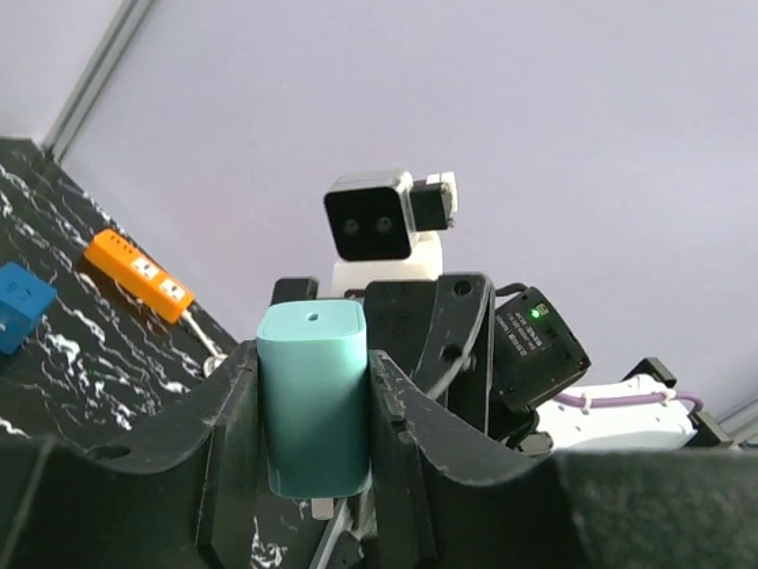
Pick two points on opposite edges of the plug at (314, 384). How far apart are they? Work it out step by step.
Physical size ≈ 5.2 cm
Edges: (309, 301), (321, 497)
Apparent size = √((321 - 309)² + (497 - 301)²) = 196 px
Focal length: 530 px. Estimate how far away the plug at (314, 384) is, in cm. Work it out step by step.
Distance = focal length · physical size / apparent size = 530 · 5.2 / 196 = 14.1 cm
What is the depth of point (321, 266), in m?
0.829
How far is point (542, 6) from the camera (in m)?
0.661
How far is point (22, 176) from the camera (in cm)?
76.7
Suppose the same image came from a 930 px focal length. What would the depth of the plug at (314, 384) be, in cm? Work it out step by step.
Distance = focal length · physical size / apparent size = 930 · 5.2 / 196 = 24.7 cm
